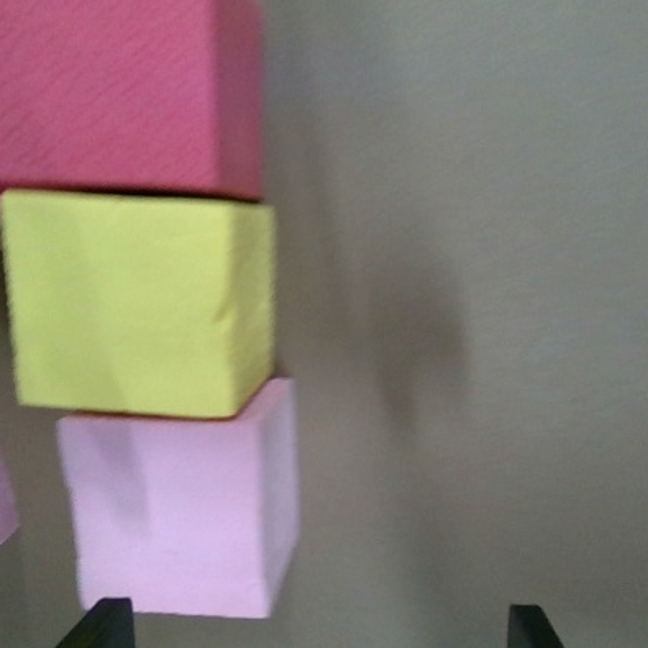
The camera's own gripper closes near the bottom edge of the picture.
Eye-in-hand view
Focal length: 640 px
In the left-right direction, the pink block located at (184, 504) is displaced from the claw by 1.6 inches to the left.
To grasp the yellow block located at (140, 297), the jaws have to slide left.
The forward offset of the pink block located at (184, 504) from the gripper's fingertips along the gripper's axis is 0.9 inches.
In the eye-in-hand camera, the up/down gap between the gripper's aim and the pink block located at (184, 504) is 1.1 inches up.
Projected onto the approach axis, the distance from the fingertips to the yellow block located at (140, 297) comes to 0.5 inches.
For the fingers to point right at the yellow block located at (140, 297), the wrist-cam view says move up.
